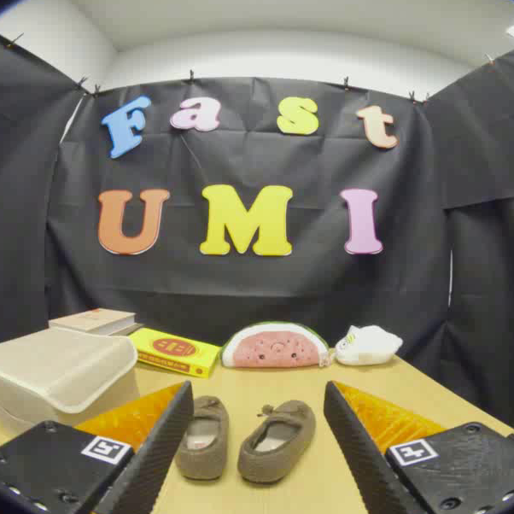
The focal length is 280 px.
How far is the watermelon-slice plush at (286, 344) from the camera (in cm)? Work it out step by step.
Actual size ≈ 28.8 cm
Edge pixels: (225, 344), (326, 344)
Apparent size = 326 − 225 = 101 px
Distance = focal length × actual size / apparent size = 280 × 28.8 / 101 = 79.8 cm
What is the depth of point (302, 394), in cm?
57.3
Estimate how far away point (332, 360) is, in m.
0.764
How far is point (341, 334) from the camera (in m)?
1.080
